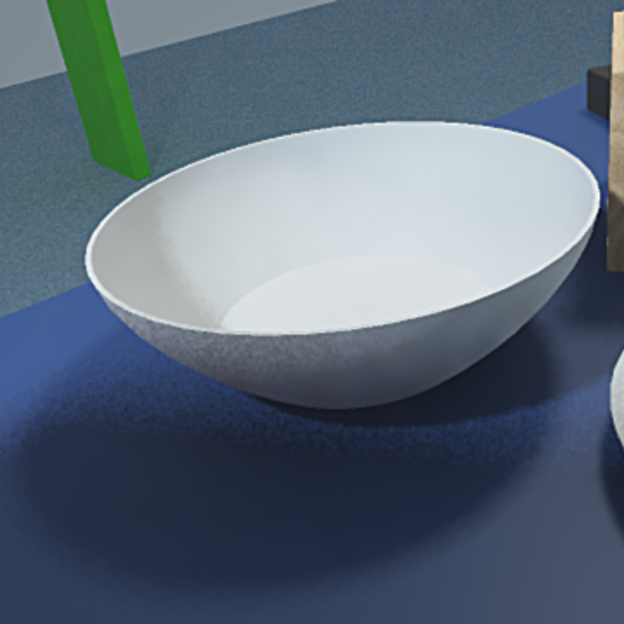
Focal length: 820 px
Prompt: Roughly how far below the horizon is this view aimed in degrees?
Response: ~29 deg.

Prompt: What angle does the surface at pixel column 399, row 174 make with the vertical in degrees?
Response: ~33 deg.

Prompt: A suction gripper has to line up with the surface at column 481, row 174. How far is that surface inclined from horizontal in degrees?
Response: ~59 deg.

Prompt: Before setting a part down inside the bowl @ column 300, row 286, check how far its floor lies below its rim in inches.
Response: ~2 in.

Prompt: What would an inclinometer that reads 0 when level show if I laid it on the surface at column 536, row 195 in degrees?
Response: ~59 deg.

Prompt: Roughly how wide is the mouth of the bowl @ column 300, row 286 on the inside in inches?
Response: ~7 in.

